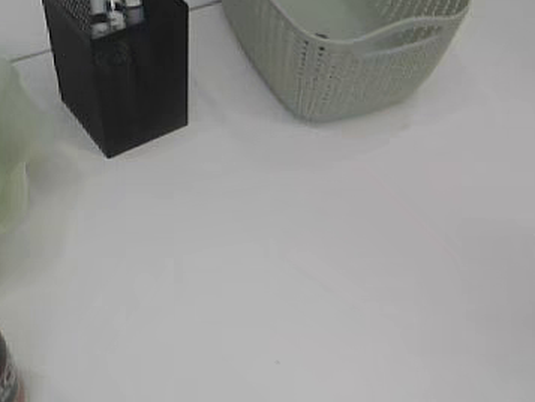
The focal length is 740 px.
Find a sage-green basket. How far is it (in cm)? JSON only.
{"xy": [307, 36], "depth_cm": 50.2}
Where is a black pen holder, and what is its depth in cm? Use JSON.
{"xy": [122, 78], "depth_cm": 49.2}
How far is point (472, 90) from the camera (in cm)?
62.6
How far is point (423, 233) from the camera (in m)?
0.546
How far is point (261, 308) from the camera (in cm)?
49.9
